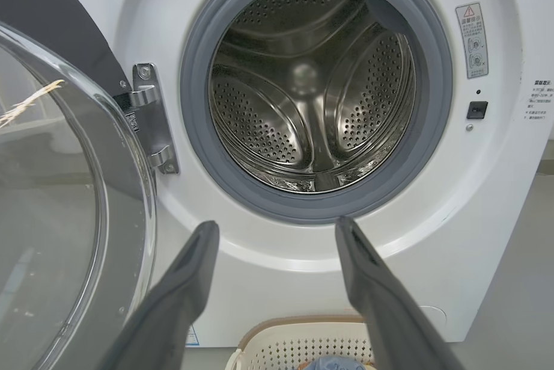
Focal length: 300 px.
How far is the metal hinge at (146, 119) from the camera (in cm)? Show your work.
True size ≈ 12.1 cm
Opposite edges: (134, 66), (159, 170)
Size in the image = √((159 - 134)² + (170 - 66)²) = 107 px
Depth = focal length × true size / size in the image = 300 × 12.1 / 107 = 33.9 cm
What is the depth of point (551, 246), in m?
0.796
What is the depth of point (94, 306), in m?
0.267
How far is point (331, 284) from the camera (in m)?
0.468
